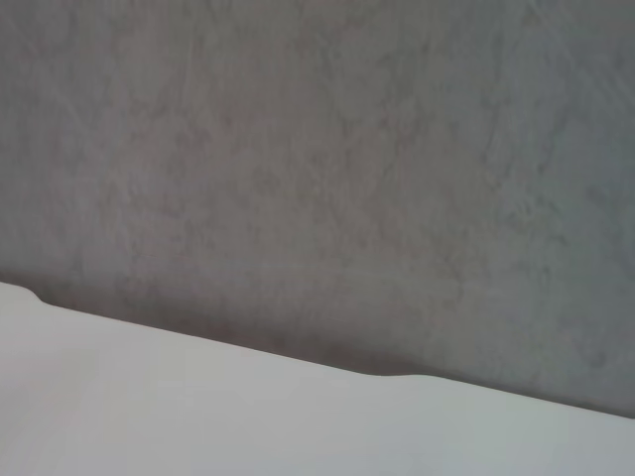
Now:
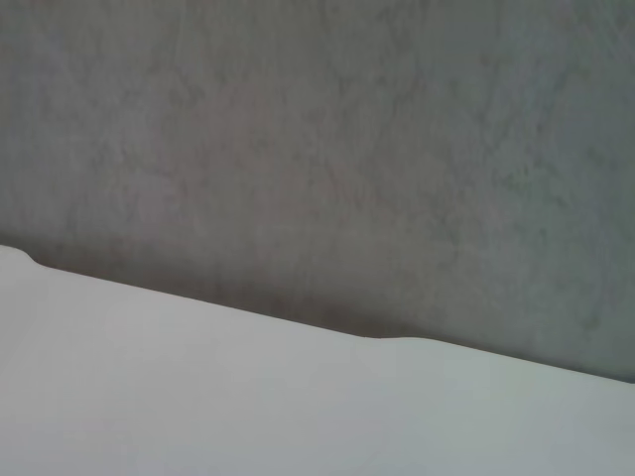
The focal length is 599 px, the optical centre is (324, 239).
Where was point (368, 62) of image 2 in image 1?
[371, 105]
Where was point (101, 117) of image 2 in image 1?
[108, 158]
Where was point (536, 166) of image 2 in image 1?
[537, 205]
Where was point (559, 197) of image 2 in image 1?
[561, 236]
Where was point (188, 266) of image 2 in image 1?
[193, 304]
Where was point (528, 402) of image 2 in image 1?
[535, 442]
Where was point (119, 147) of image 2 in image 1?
[125, 187]
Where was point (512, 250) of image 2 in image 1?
[516, 288]
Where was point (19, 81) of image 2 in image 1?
[27, 124]
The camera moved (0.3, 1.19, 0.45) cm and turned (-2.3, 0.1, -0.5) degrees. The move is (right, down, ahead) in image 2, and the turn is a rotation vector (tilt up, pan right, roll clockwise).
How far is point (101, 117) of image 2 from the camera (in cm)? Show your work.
Match in image 1: (108, 158)
Lens distortion: small
Corrected for the turn = (108, 158) rotated by (2.3, -0.1, 0.5) degrees = (106, 131)
Parallax in y = 131 - 117 = 14 px
Pixels from centre = 131 - 239 = -108 px
Depth = (focal length * move down - pixels from centre * move ahead) / parallax = (599 * 1.19 - (-108) * 0.45) / 14 = (712.81 - (-48.6)) / 14 = 761.41 / 14 = 54.4 cm
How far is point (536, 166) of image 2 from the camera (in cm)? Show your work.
Match in image 1: (537, 205)
Lens distortion: small
Corrected for the turn = (537, 205) rotated by (2.3, -0.1, 0.5) degrees = (537, 183)
Parallax in y = 183 - 166 = 17 px
Pixels from centre = 183 - 239 = -56 px
Depth = (focal length * move down - pixels from centre * move ahead) / parallax = (599 * 1.19 - (-56) * 0.45) / 17 = (712.81 - (-25.2)) / 17 = 738.01 / 17 = 43.4 cm
